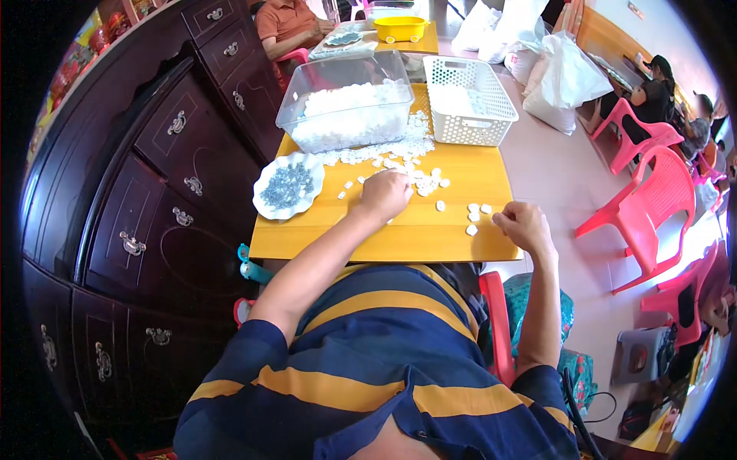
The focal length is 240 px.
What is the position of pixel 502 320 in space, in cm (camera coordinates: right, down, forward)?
(22.1, 16.8, 38.4)

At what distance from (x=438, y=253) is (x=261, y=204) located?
40.8cm

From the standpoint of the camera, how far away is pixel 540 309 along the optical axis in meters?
0.31

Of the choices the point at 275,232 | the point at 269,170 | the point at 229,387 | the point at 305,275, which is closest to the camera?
the point at 229,387

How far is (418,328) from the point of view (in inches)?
11.80

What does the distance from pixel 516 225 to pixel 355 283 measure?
11.90 inches

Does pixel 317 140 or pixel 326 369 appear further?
pixel 317 140

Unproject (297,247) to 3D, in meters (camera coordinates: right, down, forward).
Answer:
(-0.184, 0.033, 0.477)

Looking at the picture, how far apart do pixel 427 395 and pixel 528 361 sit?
23.5cm

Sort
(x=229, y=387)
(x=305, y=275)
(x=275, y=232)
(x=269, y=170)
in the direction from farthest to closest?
(x=269, y=170), (x=275, y=232), (x=305, y=275), (x=229, y=387)

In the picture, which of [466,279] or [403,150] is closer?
[466,279]

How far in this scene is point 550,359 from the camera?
0.28 metres

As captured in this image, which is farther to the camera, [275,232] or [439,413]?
[275,232]

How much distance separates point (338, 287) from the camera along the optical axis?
43.1 cm

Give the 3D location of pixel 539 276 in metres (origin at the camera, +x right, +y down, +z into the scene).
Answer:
(0.247, 0.072, 0.317)

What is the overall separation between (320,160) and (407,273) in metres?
0.34

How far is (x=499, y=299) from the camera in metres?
0.40

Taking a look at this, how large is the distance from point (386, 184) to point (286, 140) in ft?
1.27

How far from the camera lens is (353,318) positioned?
312mm

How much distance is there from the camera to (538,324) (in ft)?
1.00

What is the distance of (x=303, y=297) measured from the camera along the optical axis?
335 millimetres

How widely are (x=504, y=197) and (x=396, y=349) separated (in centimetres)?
40.1

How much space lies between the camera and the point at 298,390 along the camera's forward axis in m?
0.17
